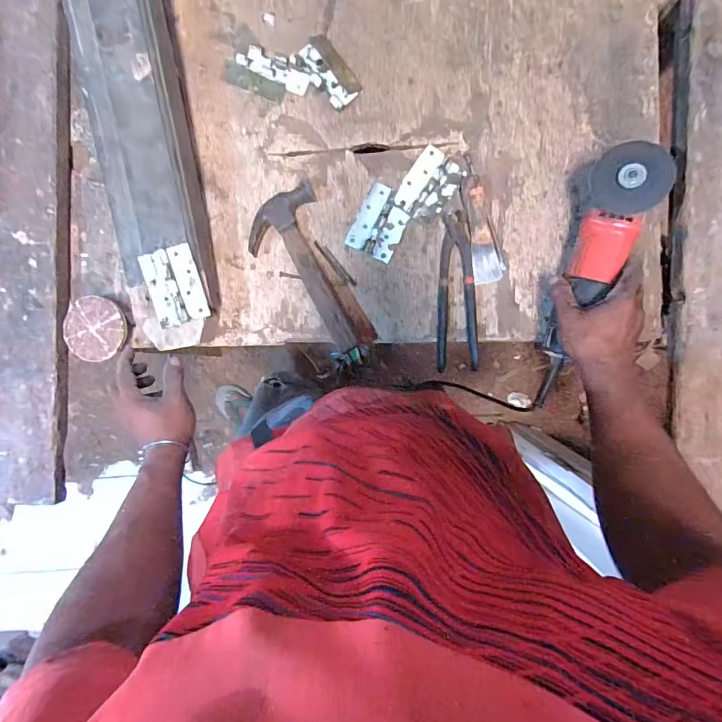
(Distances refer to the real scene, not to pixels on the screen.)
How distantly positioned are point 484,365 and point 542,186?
65.6cm

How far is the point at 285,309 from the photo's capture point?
0.61 m

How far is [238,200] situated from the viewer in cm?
60.8

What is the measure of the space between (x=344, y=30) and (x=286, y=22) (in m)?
0.08

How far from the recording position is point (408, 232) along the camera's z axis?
0.59 meters

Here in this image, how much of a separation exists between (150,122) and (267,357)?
2.663 ft

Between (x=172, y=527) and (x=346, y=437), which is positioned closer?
(x=346, y=437)

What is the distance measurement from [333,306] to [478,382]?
2.425ft

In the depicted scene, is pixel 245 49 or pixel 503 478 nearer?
pixel 503 478

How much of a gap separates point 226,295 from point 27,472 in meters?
0.39

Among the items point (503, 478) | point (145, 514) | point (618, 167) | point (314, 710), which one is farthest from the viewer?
point (618, 167)

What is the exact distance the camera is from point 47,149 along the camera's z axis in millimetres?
589

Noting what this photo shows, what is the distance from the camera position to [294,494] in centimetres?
31.7

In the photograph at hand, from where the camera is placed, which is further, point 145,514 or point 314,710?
point 145,514

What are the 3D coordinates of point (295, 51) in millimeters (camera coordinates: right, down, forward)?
(-93, -437, 586)

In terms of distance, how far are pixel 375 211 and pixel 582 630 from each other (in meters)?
0.53

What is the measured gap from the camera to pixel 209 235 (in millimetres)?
608

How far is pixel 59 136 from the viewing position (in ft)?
1.99

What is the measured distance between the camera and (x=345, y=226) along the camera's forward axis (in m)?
0.60

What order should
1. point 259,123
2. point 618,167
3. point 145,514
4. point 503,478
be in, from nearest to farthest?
1. point 503,478
2. point 145,514
3. point 618,167
4. point 259,123

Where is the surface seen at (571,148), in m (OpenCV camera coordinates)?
(0.292, -0.294, 0.575)

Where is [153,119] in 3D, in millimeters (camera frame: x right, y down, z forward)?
(-265, -308, 530)

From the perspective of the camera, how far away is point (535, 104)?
58.1cm
